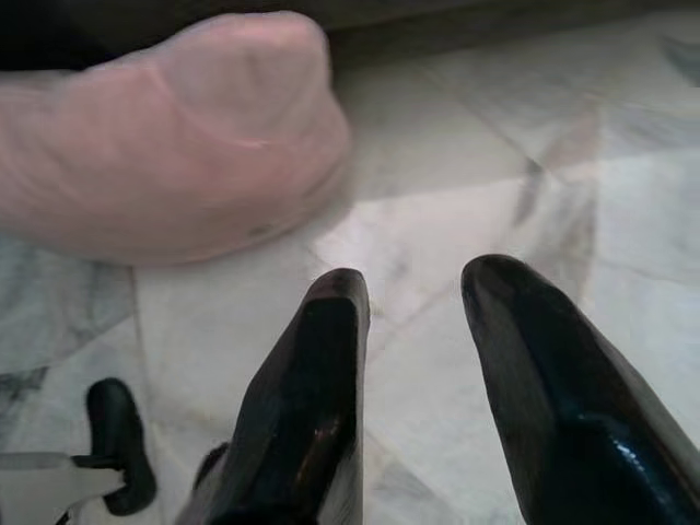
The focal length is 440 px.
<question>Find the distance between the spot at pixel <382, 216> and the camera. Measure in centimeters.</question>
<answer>68.4</answer>
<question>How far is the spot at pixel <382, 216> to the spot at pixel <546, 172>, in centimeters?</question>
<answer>27.6</answer>
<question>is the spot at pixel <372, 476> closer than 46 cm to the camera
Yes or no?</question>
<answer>no</answer>
